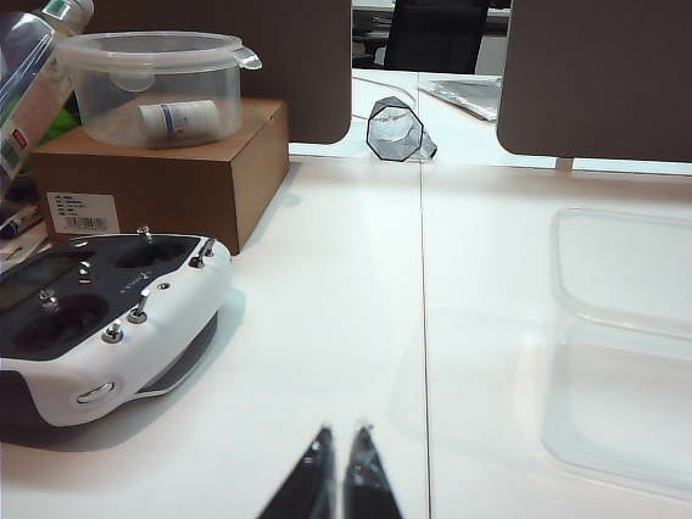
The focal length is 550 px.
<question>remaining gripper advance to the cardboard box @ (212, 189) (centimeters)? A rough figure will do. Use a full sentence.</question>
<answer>Projected onto the approach axis, the distance from the fingertips to the cardboard box @ (212, 189) comes to 36 centimeters.</answer>
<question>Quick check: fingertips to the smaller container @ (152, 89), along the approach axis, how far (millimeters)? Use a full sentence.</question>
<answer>Along where the gripper points, the separation between its tips and the smaller container @ (152, 89) is 392 millimeters.</answer>
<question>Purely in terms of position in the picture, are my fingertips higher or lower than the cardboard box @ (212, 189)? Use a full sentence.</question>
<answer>In the picture, the fingertips appear lower than the cardboard box @ (212, 189).</answer>
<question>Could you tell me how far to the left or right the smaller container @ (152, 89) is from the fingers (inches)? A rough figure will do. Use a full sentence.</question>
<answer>The lateral move that lines the hand up with the smaller container @ (152, 89) is 8 inches to the left.</answer>
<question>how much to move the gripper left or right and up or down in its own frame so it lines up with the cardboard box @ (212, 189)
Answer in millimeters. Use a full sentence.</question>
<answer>The gripper should go 154 millimeters to the left and 120 millimeters down.</answer>
